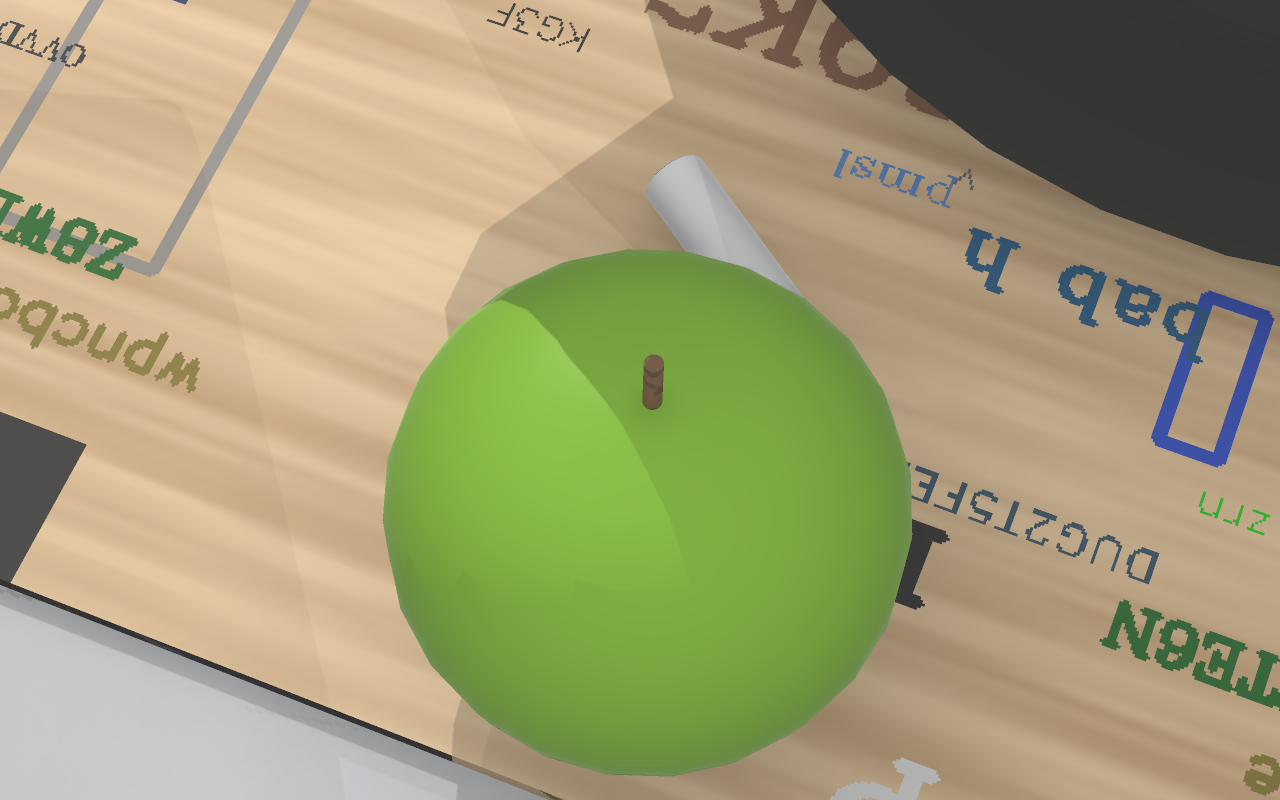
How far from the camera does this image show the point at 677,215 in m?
0.42

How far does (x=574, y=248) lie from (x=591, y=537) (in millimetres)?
99

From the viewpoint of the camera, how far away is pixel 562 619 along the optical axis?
338 mm

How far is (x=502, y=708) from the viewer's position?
13.86 inches

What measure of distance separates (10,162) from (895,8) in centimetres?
14.3

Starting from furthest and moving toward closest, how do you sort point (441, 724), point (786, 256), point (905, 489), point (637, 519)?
point (786, 256)
point (441, 724)
point (905, 489)
point (637, 519)

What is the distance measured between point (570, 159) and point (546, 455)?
0.10 metres

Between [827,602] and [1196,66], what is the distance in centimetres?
13.6

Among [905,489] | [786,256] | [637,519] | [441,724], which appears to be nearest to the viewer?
[637,519]

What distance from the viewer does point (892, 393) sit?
41.5 centimetres

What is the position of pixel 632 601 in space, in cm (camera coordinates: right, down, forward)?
(-0.1, 2.5, 33.5)

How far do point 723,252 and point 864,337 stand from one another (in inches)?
1.02

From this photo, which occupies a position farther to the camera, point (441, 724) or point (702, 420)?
point (441, 724)

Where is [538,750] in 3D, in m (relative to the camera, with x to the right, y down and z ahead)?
(-0.013, 0.047, 0.359)

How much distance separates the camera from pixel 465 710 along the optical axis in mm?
391

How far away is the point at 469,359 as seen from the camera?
1.155 feet

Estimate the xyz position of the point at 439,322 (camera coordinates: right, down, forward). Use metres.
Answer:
(-0.031, -0.012, 0.420)

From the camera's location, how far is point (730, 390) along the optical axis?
13.45 inches

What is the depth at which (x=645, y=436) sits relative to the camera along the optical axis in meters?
0.34

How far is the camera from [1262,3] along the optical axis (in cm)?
44.4

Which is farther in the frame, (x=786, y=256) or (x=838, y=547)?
(x=786, y=256)

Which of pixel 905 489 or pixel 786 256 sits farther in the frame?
pixel 786 256

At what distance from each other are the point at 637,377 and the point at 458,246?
0.09 metres
